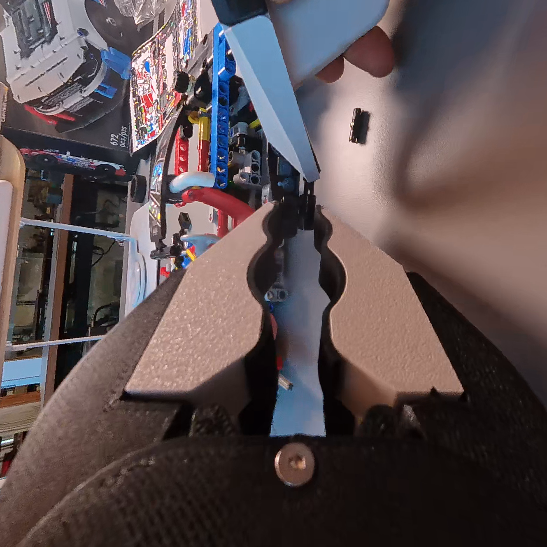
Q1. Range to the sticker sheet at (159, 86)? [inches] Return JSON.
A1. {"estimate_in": 17.7}

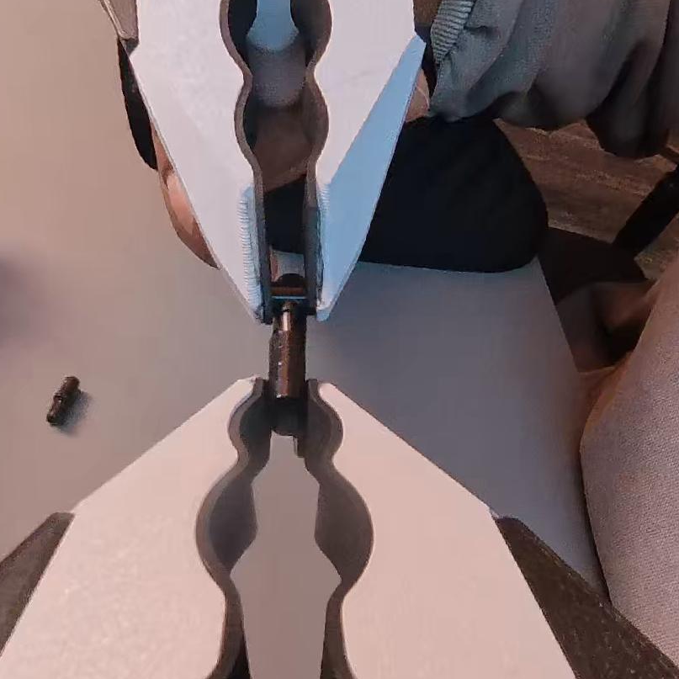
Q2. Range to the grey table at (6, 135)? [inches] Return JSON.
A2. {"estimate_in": 10.7}

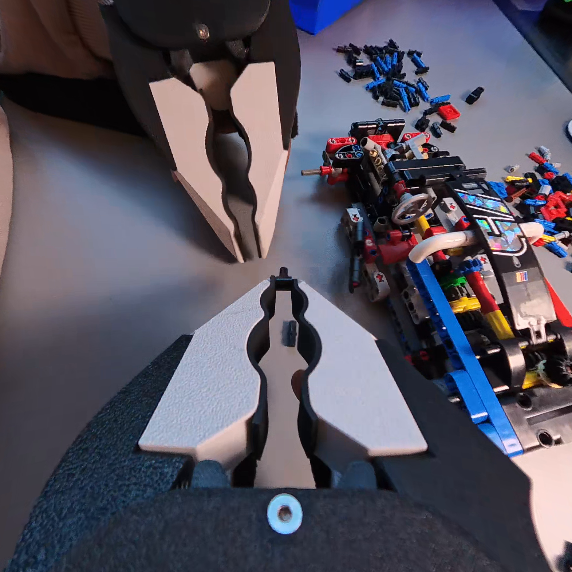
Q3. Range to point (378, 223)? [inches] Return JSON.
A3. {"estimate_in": 8.2}

